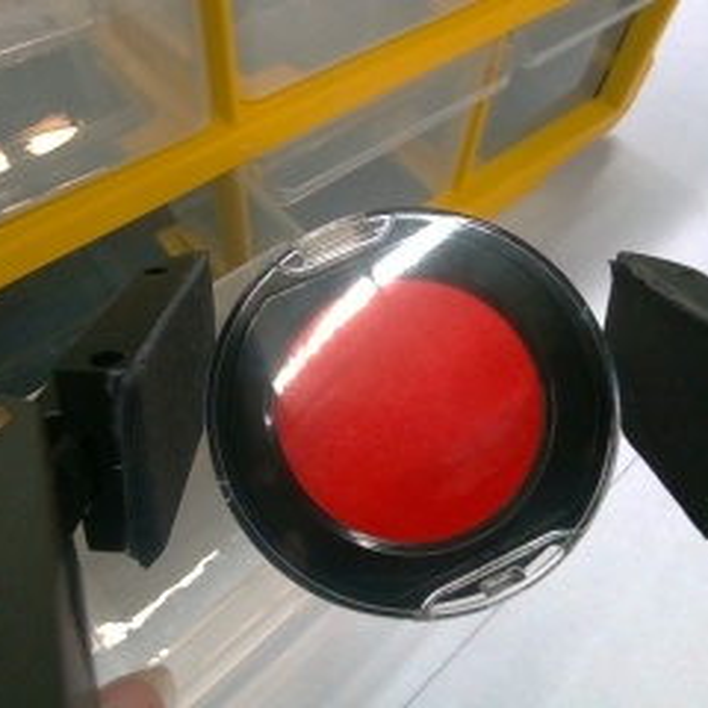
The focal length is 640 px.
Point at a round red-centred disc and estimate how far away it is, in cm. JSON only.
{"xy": [405, 384], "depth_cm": 8.9}
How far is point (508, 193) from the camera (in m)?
0.329
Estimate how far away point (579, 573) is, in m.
0.242
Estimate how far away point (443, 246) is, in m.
0.093
